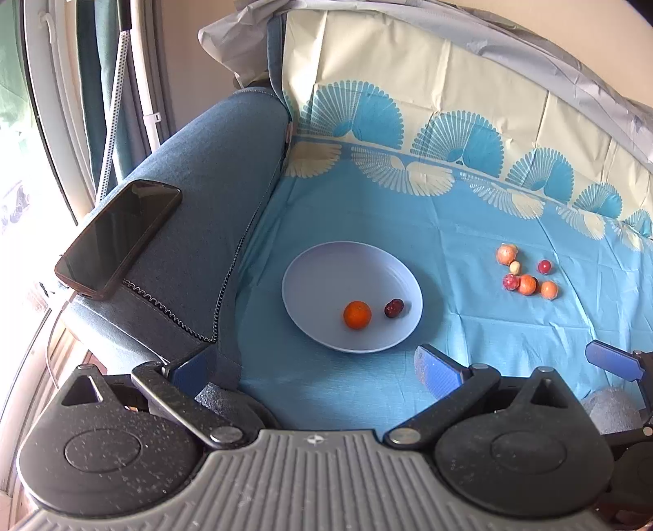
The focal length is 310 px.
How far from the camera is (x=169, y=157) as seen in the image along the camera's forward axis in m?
0.373

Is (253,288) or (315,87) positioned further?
(315,87)

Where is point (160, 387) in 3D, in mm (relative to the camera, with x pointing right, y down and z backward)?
(-47, 34, -78)

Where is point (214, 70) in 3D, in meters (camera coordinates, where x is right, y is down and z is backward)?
(-0.338, -0.659, -0.788)

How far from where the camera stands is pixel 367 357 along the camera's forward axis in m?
0.371

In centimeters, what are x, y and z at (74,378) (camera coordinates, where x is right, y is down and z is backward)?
(-8.0, 3.5, -7.1)

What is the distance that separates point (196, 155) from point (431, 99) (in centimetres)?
57.1

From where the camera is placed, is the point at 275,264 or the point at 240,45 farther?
the point at 240,45

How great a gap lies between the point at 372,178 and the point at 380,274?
0.308 meters

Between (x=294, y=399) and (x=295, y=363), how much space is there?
0.151 feet

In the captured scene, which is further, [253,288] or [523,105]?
[523,105]

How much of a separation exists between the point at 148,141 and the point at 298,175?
21.24 inches

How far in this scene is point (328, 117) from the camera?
667 mm

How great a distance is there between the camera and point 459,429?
0.192ft

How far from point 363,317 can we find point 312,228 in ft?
0.713

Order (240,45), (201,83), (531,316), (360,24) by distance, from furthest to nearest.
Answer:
(201,83)
(240,45)
(360,24)
(531,316)

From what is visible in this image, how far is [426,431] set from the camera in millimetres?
61

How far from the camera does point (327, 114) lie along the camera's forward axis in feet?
2.181

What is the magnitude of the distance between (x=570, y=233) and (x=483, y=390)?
835mm

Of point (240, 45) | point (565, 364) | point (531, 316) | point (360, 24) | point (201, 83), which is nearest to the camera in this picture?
point (565, 364)

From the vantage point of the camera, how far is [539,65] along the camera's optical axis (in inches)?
19.39

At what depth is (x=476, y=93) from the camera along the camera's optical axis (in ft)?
1.947

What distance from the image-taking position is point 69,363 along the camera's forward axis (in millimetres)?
715
